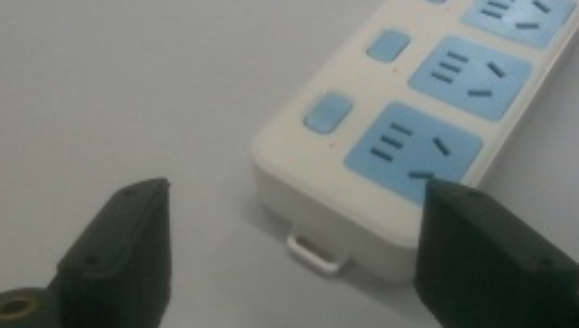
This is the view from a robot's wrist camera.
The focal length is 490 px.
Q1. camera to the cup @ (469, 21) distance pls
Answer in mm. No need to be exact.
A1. Not in frame

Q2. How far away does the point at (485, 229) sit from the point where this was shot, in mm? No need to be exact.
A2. 82

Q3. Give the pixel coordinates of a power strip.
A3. (424, 102)

